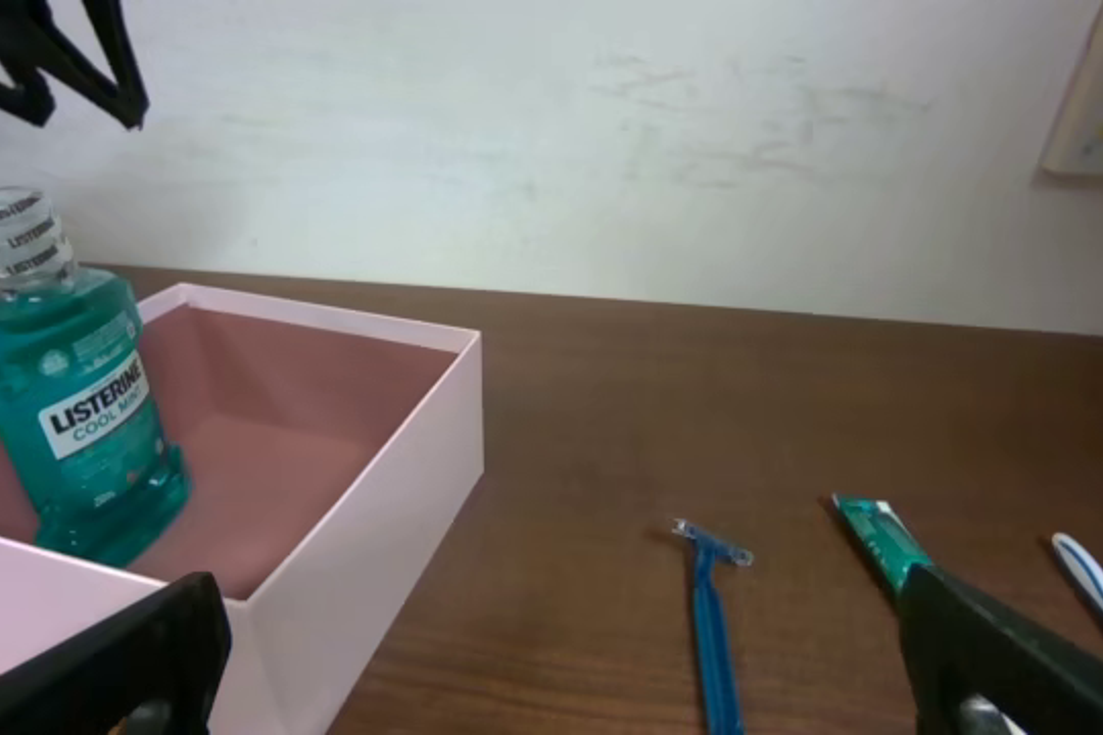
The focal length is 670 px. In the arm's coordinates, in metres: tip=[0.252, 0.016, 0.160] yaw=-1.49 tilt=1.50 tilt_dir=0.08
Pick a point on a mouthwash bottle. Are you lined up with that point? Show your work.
Mouthwash bottle: at (41, 350)
Going straight down, the gripper lands: below the picture
Error right in the picture ~ -0.196 m
Error up in the picture ~ 0.159 m
Picture right, in the arm's axes = (cos(yaw), sin(yaw)) = (cos(-1.49), sin(-1.49)) = (0.081, -0.997)
Picture up, in the arm's axes = (-sin(yaw), cos(yaw)) = (0.997, 0.081)
Move = error right * picture right + error up * picture up = -0.196 * (0.081, -0.997) + 0.159 * (0.997, 0.081) = (0.143, 0.208) m
Goal = tip + move = (0.252, 0.016) + (0.143, 0.208) = (0.395, 0.224) m
Length of the move = sqrt(0.143**2 + 0.208**2) = 0.252 m
Lined up (within 0.02 m)? 0.252 >= 0.02, so no
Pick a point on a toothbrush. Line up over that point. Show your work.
Toothbrush: at (1089, 574)
Going straight down, the gripper lands: below the picture
Error right in the picture ~ 0.273 m
Error up in the picture ~ 0.170 m
Picture right, in the arm's axes = (cos(yaw), sin(yaw)) = (cos(-1.49), sin(-1.49)) = (0.081, -0.997)
Picture up, in the arm's axes = (-sin(yaw), cos(yaw)) = (0.997, 0.081)
Move = error right * picture right + error up * picture up = 0.273 * (0.081, -0.997) + 0.170 * (0.997, 0.081) = (0.192, -0.258) m
Goal = tip + move = (0.252, 0.016) + (0.192, -0.258) = (0.444, -0.242) m
Length of the move = sqrt(0.192**2 + (-0.258)**2) = 0.322 m
Already lined up (within 0.02 m)? 0.322 >= 0.02, so no
